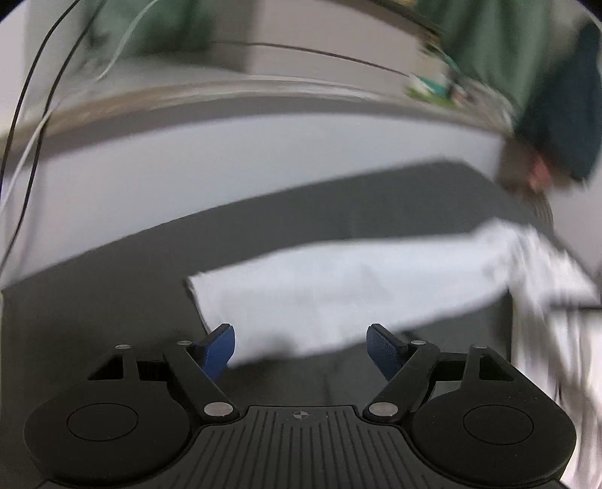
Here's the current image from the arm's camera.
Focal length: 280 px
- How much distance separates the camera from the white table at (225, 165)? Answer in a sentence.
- The white table at (225, 165) appears at a camera distance of 32.0 centimeters.
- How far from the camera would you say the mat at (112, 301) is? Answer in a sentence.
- The mat at (112, 301) lies at roughly 20.6 centimeters from the camera.
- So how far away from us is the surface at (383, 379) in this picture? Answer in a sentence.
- Looking through the camera, the surface at (383, 379) is about 21.2 centimeters away.
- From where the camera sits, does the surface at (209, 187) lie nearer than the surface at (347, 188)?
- yes
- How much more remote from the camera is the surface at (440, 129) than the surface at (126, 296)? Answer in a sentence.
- Measured from the camera, the surface at (440, 129) sits behind the surface at (126, 296) by 37.7 centimeters.
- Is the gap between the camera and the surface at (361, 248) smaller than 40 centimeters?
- yes
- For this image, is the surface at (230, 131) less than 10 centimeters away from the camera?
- no
